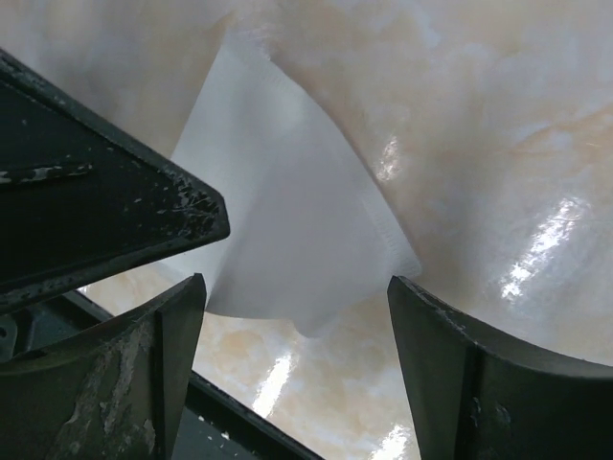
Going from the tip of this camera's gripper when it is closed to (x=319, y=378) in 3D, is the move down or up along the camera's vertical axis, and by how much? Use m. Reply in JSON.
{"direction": "down", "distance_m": 0.046}

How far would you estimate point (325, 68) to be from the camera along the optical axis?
0.465 feet

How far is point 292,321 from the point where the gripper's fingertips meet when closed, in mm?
29

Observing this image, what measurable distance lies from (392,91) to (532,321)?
0.100 meters

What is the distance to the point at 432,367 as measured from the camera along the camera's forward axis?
0.101 metres

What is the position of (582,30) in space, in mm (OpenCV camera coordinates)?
(86, -63, 116)

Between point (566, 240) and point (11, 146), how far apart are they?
0.160 metres

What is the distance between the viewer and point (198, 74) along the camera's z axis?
0.518 feet

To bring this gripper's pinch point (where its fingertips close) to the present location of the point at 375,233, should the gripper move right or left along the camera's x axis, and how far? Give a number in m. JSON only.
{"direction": "right", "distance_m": 0.031}

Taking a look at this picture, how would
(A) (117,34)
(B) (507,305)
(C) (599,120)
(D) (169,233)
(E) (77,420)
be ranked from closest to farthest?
(E) (77,420) → (D) (169,233) → (C) (599,120) → (B) (507,305) → (A) (117,34)

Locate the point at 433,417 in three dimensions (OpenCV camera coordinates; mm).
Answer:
(34, 50, 100)

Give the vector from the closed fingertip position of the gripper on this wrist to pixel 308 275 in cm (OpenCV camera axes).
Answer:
(0.5, -0.2, 1.3)

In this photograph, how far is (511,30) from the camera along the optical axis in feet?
0.398

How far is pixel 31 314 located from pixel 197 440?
0.124m

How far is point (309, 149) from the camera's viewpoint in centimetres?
15.0

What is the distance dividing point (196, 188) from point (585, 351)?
0.146m

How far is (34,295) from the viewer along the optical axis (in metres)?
0.071

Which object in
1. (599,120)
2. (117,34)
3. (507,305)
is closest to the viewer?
(599,120)

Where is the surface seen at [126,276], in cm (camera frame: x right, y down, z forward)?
(-9.3, 2.3, 19.4)

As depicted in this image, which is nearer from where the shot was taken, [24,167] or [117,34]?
[24,167]

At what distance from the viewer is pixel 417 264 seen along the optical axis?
0.483 ft

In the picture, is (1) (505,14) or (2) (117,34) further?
(2) (117,34)

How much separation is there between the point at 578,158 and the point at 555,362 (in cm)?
8.5

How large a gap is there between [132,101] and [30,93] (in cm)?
10.5

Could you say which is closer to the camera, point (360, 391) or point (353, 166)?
point (353, 166)

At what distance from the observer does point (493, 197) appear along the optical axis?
0.134m

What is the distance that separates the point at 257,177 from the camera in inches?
6.30
